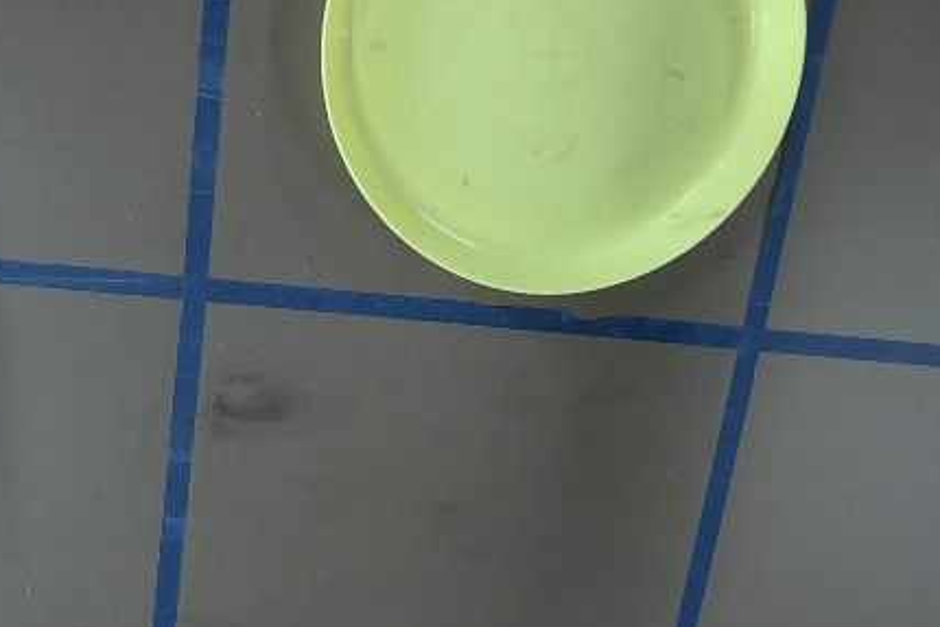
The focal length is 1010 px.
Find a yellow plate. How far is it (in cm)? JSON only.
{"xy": [565, 33], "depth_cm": 39.2}
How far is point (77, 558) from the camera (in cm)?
43.6
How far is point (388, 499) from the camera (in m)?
0.439
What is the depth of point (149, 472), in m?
0.429
